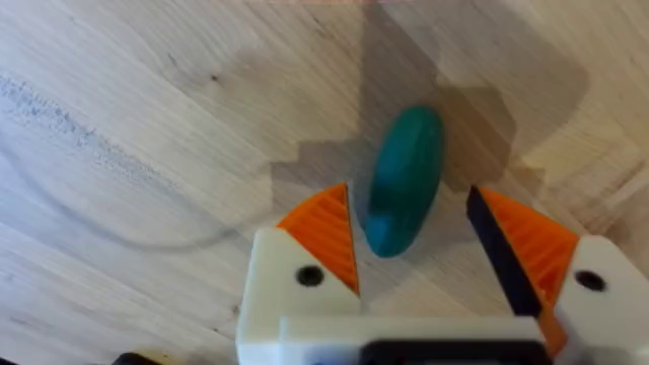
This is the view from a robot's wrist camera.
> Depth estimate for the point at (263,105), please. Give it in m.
approximately 0.183 m
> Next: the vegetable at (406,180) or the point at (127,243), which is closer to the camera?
the vegetable at (406,180)
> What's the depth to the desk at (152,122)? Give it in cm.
approximately 18.7 cm
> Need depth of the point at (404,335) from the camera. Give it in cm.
approximately 9.1 cm
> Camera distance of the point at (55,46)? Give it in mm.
approximately 168 mm
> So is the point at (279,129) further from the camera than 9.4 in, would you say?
no
